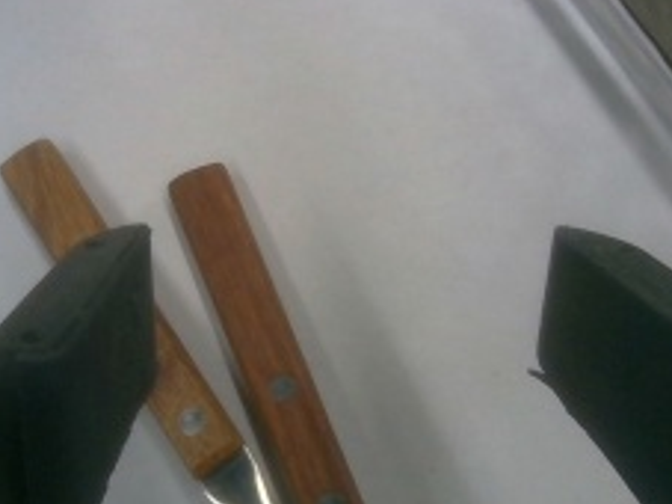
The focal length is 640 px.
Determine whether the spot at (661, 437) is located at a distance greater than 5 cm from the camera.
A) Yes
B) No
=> A
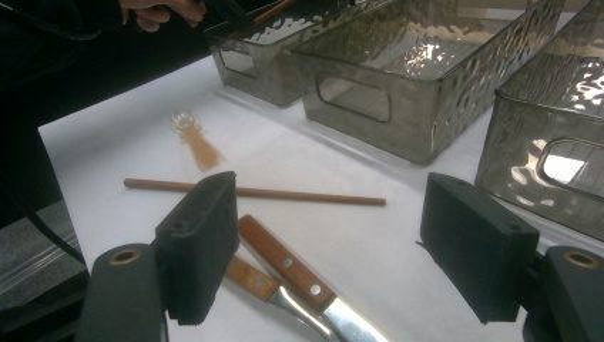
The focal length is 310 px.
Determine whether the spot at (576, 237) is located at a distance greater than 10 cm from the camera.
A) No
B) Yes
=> B
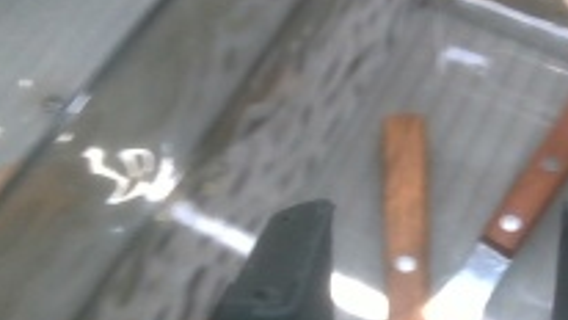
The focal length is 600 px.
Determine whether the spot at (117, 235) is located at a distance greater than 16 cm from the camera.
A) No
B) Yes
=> B
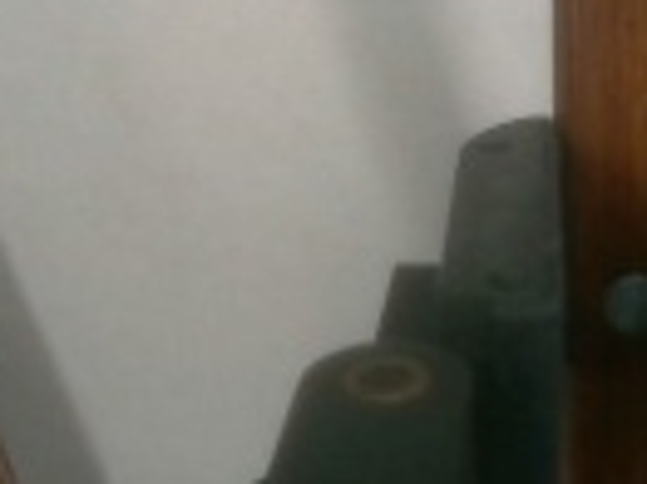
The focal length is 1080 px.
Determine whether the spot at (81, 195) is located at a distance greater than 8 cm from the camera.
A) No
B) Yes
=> B
